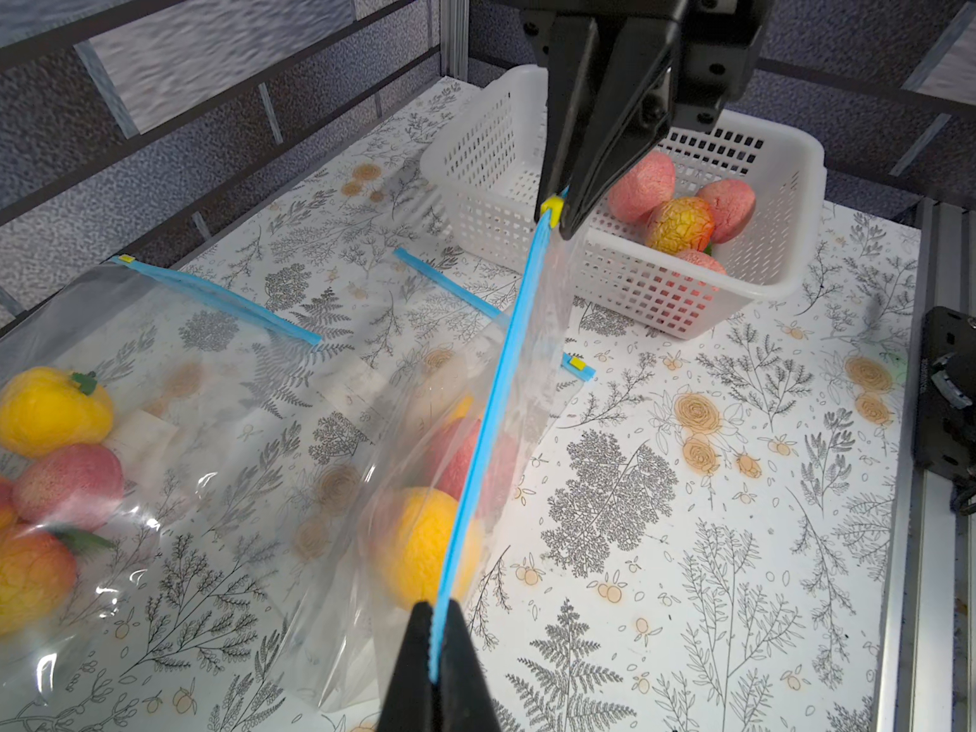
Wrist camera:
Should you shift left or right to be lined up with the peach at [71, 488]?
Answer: left
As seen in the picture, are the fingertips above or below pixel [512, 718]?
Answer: above
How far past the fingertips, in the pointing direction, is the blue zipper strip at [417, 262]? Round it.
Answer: 0.44 metres
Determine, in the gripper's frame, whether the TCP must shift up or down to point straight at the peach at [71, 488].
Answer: down
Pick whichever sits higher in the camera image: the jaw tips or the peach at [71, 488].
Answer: the peach at [71, 488]
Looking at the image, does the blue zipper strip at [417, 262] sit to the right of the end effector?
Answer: no
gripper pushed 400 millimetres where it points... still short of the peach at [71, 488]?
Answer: no
